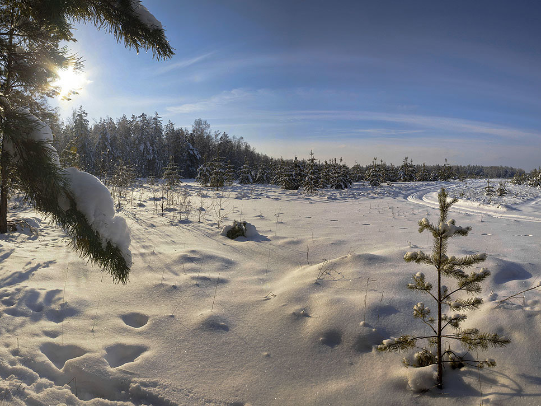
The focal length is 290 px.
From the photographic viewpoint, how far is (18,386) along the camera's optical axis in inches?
81.4

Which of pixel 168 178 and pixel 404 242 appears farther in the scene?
pixel 168 178

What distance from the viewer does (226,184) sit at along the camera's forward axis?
2940 cm

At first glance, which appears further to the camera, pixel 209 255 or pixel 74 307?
pixel 209 255

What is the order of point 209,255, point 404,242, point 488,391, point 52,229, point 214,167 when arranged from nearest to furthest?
point 488,391
point 209,255
point 404,242
point 52,229
point 214,167

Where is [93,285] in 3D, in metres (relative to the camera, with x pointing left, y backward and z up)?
(2.48, -3.84, -1.15)

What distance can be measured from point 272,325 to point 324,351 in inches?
24.7

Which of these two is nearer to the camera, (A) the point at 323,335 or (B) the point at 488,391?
(B) the point at 488,391

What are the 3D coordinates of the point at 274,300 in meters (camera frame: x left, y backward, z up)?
(-0.05, -3.59, -1.22)

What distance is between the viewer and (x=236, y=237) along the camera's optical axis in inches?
264

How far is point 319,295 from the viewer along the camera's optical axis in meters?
3.61

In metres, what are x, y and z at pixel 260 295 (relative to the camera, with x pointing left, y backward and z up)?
(0.14, -3.76, -1.22)

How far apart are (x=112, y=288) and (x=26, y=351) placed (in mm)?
1355

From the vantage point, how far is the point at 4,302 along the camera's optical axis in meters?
3.20

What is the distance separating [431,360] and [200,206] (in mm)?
9959

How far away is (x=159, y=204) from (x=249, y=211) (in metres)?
4.15

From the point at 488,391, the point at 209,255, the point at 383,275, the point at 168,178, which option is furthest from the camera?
the point at 168,178

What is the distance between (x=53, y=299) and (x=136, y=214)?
657cm

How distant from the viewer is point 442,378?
2.30 metres

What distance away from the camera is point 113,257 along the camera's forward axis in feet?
4.51

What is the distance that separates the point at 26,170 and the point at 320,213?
1050 cm

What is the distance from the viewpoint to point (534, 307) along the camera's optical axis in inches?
116

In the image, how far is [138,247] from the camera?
5601mm
